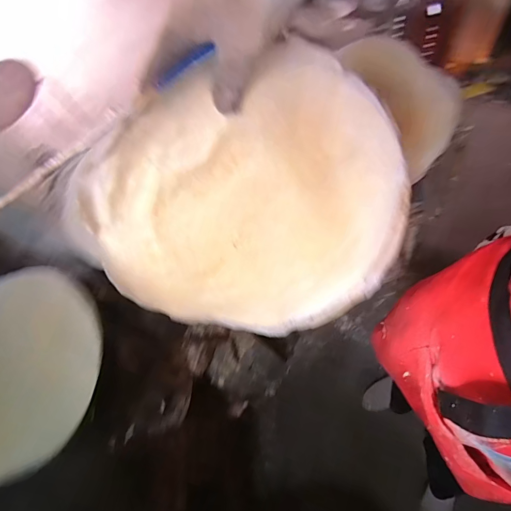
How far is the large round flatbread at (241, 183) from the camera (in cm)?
44.9
